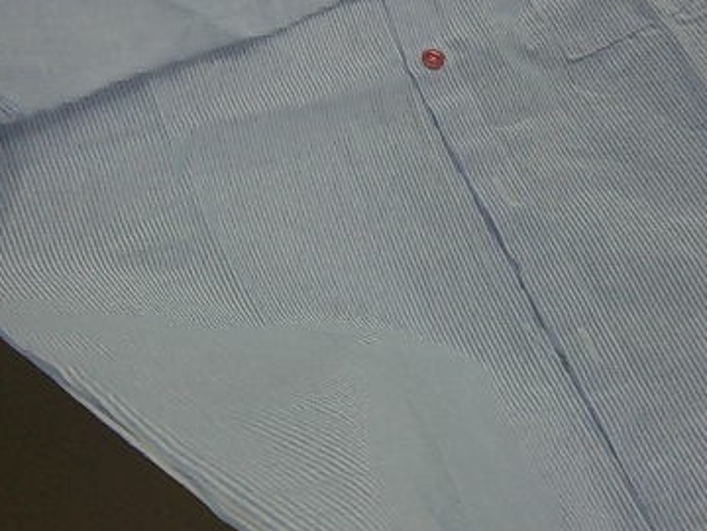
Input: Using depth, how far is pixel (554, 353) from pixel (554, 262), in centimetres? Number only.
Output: 4.5
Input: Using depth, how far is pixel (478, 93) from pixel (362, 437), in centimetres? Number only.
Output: 19.3
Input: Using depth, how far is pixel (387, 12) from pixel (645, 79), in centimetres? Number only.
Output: 13.5
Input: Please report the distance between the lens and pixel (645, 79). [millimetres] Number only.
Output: 455
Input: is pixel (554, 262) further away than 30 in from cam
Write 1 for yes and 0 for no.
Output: 0
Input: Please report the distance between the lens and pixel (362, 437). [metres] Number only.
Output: 0.319
